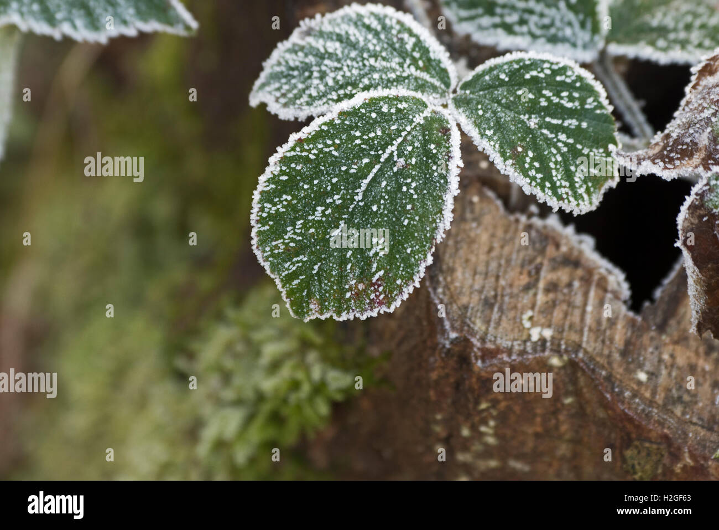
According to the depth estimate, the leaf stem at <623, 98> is 0.169 m from the camera.
